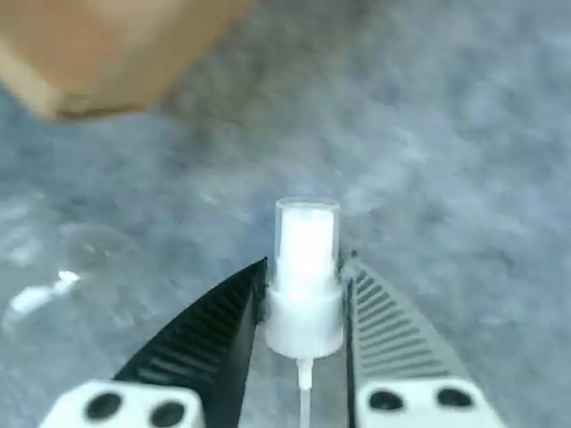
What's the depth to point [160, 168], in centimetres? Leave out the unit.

12

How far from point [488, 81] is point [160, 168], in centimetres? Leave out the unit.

9

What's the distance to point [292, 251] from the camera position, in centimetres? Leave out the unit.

11

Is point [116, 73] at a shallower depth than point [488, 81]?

yes

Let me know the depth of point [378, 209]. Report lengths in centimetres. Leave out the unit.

11

